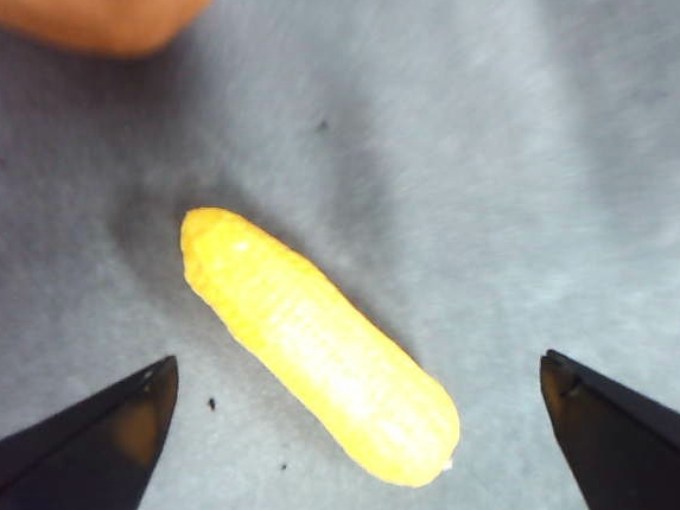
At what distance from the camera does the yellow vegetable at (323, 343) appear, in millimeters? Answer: About 186 millimeters
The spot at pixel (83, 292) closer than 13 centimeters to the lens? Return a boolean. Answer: False
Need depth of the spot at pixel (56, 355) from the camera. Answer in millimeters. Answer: About 190 millimeters
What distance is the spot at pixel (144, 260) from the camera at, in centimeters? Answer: About 20.3 centimeters
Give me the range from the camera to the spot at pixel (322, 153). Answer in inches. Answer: About 9.2 inches
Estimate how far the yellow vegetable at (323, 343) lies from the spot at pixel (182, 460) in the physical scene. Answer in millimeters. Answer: About 71 millimeters
